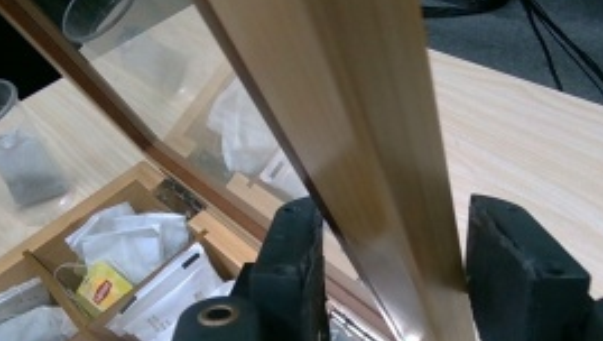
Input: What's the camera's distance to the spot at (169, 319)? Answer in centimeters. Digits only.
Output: 24.3
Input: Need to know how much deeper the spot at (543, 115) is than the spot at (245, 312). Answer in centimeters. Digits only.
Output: 30.5
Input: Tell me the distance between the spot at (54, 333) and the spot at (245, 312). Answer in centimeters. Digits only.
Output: 22.4
